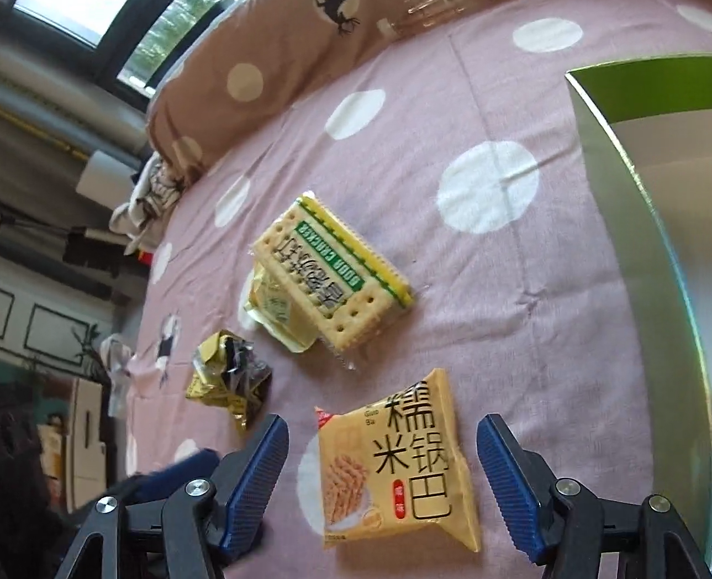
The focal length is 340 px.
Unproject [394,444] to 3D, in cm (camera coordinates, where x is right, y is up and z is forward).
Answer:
(1.6, -6.5, 13.3)

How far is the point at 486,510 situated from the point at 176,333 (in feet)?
1.25

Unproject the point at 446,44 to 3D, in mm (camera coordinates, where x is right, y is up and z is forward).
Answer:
(86, 262, 282)

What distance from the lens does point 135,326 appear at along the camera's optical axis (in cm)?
173.1

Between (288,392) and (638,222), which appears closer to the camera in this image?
(638,222)

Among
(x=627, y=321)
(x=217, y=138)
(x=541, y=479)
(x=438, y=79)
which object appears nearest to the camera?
(x=541, y=479)

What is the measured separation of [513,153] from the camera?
185mm

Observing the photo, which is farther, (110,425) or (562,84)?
(110,425)

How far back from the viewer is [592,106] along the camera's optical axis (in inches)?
3.32

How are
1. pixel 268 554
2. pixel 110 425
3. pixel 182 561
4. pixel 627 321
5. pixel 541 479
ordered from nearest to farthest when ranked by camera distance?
pixel 182 561 < pixel 541 479 < pixel 627 321 < pixel 268 554 < pixel 110 425

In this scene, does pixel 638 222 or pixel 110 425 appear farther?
pixel 110 425

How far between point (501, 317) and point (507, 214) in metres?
0.06

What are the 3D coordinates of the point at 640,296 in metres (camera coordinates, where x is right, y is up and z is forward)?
(0.107, 0.001, 0.096)

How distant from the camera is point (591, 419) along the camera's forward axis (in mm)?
108

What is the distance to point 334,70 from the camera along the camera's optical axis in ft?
1.40

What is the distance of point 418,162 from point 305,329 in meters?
0.14

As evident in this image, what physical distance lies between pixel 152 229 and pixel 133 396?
0.39 m

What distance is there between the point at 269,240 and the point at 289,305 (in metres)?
0.04

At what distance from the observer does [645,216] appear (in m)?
0.07

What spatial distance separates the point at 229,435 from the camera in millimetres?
250

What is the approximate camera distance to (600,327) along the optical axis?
0.396ft

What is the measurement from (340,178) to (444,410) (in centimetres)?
21.3

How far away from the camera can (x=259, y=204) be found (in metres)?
0.35
